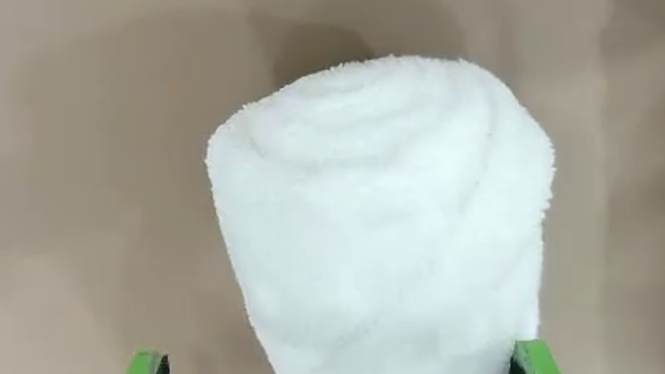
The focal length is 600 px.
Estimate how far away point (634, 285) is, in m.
0.243
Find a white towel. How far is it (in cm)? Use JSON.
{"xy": [383, 188], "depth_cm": 12.0}
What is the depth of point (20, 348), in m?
0.186
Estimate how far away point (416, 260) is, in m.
0.120
